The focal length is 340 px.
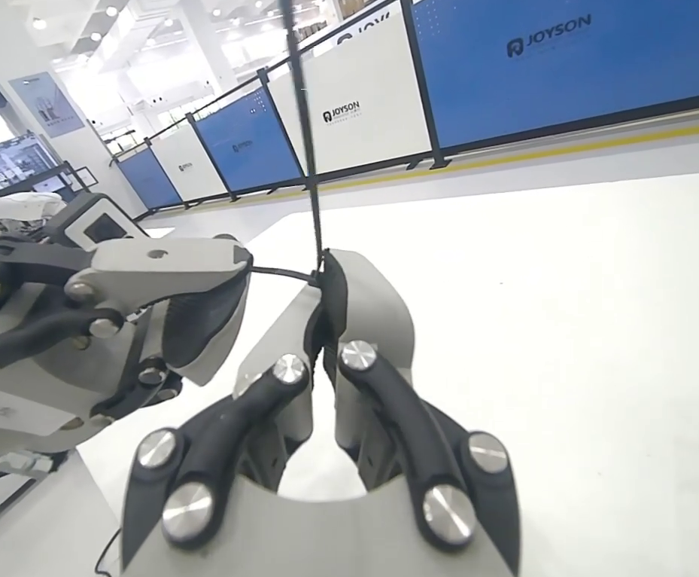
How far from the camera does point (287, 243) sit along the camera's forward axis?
24.54 inches

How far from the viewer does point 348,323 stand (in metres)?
0.103

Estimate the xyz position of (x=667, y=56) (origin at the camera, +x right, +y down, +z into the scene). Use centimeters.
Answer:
(120.1, -87.8, 122.0)

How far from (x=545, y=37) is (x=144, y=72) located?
533.2 cm

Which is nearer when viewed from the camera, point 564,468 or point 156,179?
point 564,468

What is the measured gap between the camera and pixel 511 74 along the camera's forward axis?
1542 mm

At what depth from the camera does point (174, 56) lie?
4683mm

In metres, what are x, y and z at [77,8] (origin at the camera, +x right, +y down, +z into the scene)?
(-3.251, -3.359, 3.847)

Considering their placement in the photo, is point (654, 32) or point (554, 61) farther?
point (554, 61)

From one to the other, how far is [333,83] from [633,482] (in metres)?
2.479

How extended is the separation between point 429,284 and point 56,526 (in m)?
1.786

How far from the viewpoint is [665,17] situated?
3.805 ft

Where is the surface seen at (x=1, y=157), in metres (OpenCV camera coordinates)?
(-3.136, -1.185, 2.960)

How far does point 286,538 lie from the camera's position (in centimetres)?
5.5

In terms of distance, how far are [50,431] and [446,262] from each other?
37.4 cm

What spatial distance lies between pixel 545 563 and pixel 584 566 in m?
0.017

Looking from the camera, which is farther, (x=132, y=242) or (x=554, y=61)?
(x=554, y=61)

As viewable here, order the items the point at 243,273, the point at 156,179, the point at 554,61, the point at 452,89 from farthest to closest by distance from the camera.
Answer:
the point at 156,179
the point at 452,89
the point at 554,61
the point at 243,273

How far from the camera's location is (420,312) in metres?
0.357

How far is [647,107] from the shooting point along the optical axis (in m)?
1.344

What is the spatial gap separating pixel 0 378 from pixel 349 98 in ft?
8.017

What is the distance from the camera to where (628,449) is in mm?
205

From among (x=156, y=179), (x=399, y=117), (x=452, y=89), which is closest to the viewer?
(x=452, y=89)
